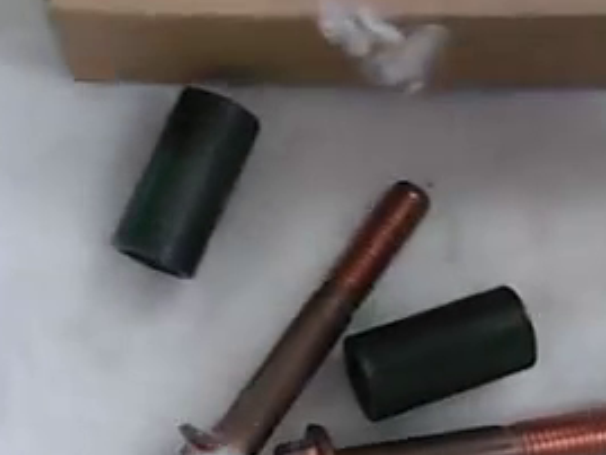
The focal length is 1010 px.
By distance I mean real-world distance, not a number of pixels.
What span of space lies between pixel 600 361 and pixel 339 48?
0.087 m

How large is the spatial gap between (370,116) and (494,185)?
0.102 ft

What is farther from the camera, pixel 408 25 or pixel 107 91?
pixel 107 91

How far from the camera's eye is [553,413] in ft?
0.709

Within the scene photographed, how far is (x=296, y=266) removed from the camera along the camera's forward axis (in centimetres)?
21.7

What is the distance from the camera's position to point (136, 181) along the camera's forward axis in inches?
8.55

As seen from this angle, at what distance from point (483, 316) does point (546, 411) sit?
0.030 m

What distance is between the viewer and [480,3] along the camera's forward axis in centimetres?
18.4

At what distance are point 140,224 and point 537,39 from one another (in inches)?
3.24

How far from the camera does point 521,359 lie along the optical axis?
0.202 meters

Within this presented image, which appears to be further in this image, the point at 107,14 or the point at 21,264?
the point at 21,264

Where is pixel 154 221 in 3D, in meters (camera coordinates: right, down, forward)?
(-0.029, -0.001, 0.199)

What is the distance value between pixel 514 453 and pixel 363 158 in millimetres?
70

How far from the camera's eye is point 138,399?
0.677 feet

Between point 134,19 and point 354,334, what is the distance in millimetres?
74

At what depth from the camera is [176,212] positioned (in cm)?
19.9

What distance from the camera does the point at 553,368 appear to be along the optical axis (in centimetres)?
21.9

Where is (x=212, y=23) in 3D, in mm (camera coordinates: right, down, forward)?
(-16, -36, 185)

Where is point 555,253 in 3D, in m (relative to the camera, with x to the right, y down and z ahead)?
(0.054, 0.006, 0.225)

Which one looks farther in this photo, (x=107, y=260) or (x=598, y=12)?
(x=107, y=260)

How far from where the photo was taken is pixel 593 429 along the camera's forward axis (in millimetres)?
207
